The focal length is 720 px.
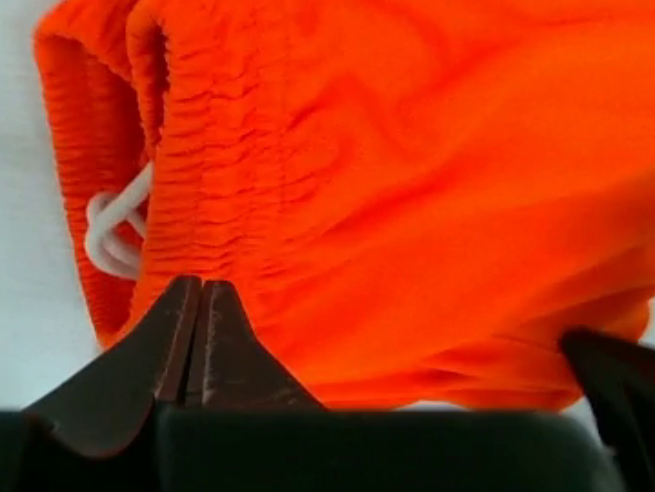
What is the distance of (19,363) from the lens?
0.31m

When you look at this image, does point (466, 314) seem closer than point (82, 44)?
No

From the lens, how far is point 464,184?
0.29 metres

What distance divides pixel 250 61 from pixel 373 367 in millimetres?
147

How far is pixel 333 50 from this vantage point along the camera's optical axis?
0.818 feet

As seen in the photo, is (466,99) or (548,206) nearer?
(466,99)

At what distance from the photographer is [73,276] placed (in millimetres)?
292

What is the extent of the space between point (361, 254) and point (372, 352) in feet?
0.15

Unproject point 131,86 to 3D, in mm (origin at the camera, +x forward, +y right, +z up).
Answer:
(238, -67, 55)

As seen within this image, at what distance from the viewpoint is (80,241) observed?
0.839ft

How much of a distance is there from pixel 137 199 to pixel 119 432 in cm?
17.1

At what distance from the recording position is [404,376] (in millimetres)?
326

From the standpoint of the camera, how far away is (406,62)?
0.854 feet

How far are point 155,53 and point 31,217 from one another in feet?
0.33

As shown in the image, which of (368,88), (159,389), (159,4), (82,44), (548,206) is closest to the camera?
(159,389)

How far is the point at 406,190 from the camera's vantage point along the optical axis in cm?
28.1

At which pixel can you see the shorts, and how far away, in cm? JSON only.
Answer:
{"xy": [443, 44], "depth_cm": 26.1}

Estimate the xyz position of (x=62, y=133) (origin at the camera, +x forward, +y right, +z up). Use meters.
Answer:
(0.235, -0.091, 0.039)

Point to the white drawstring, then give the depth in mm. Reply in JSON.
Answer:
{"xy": [104, 221], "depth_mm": 236}
